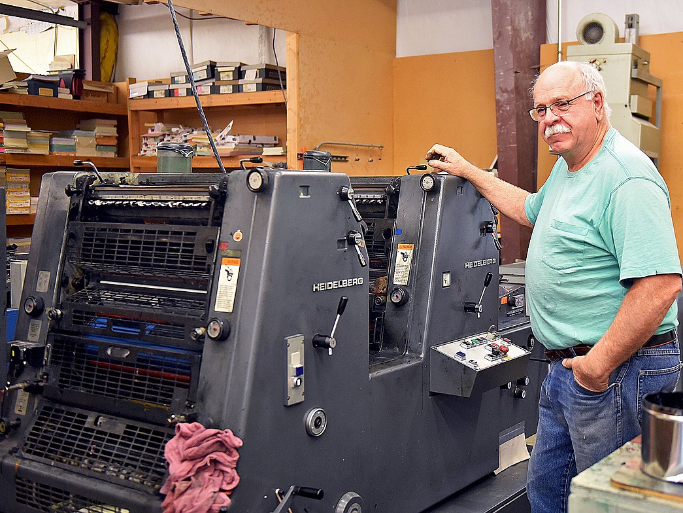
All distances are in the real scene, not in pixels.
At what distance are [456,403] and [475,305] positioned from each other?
0.34 m

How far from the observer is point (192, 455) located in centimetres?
179

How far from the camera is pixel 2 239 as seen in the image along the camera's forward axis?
7.45ft

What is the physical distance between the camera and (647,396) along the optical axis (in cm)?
140

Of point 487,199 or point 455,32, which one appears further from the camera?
point 455,32

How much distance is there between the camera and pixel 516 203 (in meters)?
2.49

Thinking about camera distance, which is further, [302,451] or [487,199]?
[487,199]

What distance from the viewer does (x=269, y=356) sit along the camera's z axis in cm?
189

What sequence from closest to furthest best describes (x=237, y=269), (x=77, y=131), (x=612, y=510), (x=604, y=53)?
1. (x=612, y=510)
2. (x=237, y=269)
3. (x=604, y=53)
4. (x=77, y=131)

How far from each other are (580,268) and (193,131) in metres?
4.98

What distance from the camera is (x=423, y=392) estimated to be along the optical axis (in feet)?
7.99

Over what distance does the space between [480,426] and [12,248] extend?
3.12 m

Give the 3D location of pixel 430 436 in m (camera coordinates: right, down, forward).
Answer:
(0.29, 0.59, 2.47)

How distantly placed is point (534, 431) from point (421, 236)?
3.51ft

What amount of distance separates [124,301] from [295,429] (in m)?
0.62

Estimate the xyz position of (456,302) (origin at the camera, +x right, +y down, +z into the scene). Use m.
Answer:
(0.40, 0.16, 2.62)

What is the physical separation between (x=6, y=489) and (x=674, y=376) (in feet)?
6.10

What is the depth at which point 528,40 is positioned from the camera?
5.25 m

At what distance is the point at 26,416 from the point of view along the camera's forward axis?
88.2 inches

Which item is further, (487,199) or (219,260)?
(487,199)

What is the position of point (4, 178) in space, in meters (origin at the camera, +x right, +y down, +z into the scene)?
(-2.63, -0.61, 5.99)

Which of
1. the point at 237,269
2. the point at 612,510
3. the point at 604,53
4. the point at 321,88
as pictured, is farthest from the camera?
the point at 321,88

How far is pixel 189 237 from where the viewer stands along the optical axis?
6.70 ft
